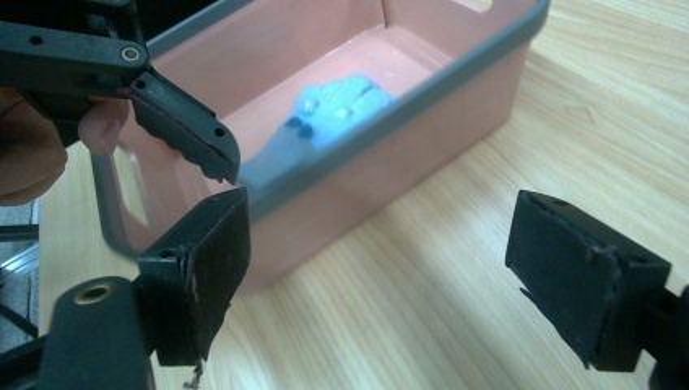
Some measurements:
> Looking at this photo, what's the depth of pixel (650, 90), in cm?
23.3
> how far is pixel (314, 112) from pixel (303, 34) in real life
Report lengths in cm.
9.7
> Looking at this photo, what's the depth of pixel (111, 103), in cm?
12.7
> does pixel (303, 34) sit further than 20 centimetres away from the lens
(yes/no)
Yes
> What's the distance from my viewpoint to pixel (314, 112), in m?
0.262
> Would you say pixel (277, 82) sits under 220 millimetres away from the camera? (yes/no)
No
